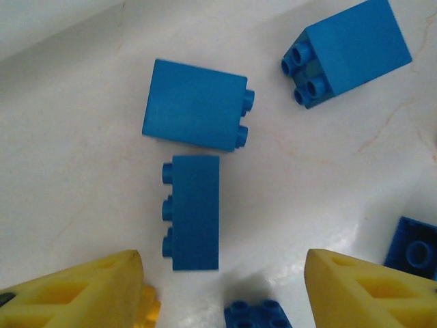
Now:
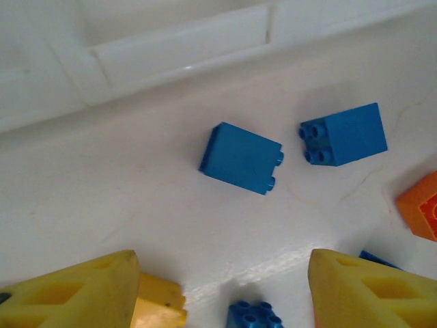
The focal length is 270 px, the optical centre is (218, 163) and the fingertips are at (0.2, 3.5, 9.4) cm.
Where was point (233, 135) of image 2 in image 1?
[173, 74]
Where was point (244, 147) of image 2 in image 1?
[189, 88]
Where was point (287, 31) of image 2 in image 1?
out of view
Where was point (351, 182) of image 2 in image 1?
[369, 125]
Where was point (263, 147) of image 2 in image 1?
[219, 84]
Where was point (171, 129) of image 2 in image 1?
[110, 90]
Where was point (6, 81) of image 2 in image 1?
out of view
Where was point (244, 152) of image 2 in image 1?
[190, 94]
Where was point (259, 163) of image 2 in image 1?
[217, 108]
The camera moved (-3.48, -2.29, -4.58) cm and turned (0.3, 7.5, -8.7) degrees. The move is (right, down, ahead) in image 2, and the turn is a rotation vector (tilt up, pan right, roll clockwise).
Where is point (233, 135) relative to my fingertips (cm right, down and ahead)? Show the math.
Match in image 1: (173, 74)
Lens distortion: small
With the camera's turn undone = (173, 74) rotated by (-0.3, -7.5, 8.7) degrees = (150, 64)
Parallax in x = 150 - 233 = -83 px
Pixels from centre = 150 - 218 = -68 px
Depth = (focal length * move right - pixels from centre * move ahead) / parallax = (270 * (-3.48) - (-68) * (-4.58)) / (-83) = (-939.6 - 311.44) / (-83) = -1251.04 / (-83) = 15.1 cm
Right of the camera = (x - centre x) * depth / focal length = (233 - 218) * 15.1 / 270 = 0.8 cm
Down from the camera = (y - centre y) * depth / focal length = (135 - 163) * 15.1 / 270 = -1.6 cm
From the fingertips = (right, down, depth) - fingertips = (0.8, -1.6, 15.1) - (0.2, 3.5, 9.4) = (0.6, -5.1, 5.7) cm
If I closed now, would that point be between the fingertips? no
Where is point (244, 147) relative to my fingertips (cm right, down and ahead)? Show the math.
Match in image 1: (189, 88)
Lens distortion: small
With the camera's turn undone = (189, 88) rotated by (-0.3, -7.5, 8.7) degrees = (165, 82)
Parallax in x = 165 - 244 = -79 px
Pixels from centre = 165 - 218 = -53 px
Depth = (focal length * move right - pixels from centre * move ahead) / parallax = (270 * (-3.48) - (-53) * (-4.58)) / (-79) = (-939.6 - 242.74) / (-79) = -1182.34 / (-79) = 15.0 cm
Right of the camera = (x - centre x) * depth / focal length = (244 - 218) * 15.0 / 270 = 1.4 cm
Down from the camera = (y - centre y) * depth / focal length = (147 - 163) * 15.0 / 270 = -0.9 cm
From the fingertips = (right, down, depth) - fingertips = (1.4, -0.9, 15.0) - (0.2, 3.5, 9.4) = (1.2, -4.4, 5.6) cm
If I closed now, would that point be between the fingertips? no
